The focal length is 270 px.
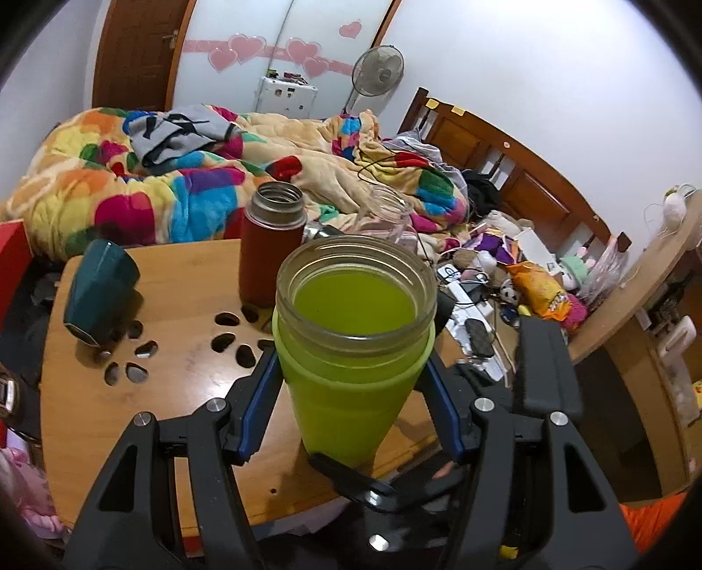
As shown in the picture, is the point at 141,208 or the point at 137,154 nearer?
the point at 141,208

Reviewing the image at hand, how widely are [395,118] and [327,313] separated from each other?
1.973m

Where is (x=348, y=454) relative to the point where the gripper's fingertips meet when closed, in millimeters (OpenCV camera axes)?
(-2, 66, 5)

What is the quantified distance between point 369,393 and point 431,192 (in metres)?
0.829

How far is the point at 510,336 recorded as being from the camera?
0.732 m

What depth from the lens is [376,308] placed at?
0.366ft

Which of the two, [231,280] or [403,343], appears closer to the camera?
[403,343]

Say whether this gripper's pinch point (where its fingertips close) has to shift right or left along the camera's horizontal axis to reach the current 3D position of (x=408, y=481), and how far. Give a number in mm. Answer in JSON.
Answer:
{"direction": "right", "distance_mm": 32}

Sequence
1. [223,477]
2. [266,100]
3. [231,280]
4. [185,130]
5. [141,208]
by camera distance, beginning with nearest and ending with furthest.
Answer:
[223,477] → [231,280] → [141,208] → [185,130] → [266,100]

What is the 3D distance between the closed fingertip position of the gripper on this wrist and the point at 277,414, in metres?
0.129

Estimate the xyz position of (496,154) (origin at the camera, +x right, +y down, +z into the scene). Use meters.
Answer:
(0.733, -0.657, 1.113)

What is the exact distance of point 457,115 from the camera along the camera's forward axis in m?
1.213

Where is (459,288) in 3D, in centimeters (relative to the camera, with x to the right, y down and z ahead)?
(30.9, 1.4, 73.0)

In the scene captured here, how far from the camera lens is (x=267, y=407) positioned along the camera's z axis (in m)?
0.089

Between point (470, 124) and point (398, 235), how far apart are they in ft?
4.154

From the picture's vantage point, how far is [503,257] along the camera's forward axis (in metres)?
0.845

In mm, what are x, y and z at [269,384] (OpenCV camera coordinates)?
(-31, 39, 95)

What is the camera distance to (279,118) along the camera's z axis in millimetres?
988

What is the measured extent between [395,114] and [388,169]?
1.184 metres

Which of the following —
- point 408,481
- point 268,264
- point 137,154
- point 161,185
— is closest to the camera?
point 408,481

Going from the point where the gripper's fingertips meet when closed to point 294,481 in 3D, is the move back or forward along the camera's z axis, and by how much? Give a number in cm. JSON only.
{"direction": "forward", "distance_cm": 4.0}

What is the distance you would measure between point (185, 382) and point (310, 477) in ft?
0.443

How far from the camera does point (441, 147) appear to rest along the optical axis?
136.0 cm

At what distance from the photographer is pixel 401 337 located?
8.0 cm

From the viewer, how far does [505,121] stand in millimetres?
1013

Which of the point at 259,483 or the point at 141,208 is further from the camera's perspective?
the point at 141,208

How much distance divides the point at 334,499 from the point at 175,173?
0.609 m
